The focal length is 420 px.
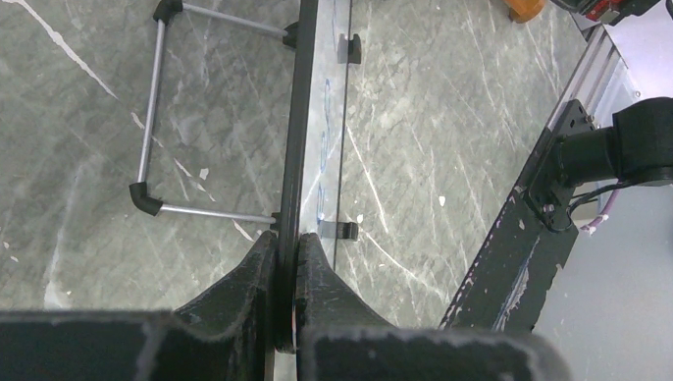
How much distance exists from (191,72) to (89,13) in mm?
74

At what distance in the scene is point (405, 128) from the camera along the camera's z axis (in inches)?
16.56

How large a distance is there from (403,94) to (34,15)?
1.015 feet

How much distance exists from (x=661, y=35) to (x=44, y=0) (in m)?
0.804

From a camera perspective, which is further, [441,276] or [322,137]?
[441,276]

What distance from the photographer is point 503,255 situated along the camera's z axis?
1.556 feet

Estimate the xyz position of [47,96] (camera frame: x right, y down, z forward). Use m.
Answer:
(-0.179, -0.058, 0.249)

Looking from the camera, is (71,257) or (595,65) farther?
(595,65)

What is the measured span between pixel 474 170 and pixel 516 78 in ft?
0.514

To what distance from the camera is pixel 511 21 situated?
1.817ft

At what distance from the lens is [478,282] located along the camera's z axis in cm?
44.7

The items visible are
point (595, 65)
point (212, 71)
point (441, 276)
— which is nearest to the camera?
point (212, 71)

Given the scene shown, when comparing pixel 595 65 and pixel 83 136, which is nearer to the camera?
pixel 83 136

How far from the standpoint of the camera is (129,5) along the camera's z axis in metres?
0.284

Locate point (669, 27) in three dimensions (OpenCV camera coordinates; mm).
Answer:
(493, -243, 657)

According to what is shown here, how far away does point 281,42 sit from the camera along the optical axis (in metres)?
0.349

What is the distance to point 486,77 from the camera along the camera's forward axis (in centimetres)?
50.7

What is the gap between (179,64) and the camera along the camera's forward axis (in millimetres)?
299

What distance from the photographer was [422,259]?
0.409 meters

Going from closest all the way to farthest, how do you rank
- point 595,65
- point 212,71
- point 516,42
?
1. point 212,71
2. point 516,42
3. point 595,65

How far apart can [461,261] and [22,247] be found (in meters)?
0.374

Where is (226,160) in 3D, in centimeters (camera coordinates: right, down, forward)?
(-8.2, -2.2, 30.9)

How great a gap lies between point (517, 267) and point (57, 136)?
0.458 meters
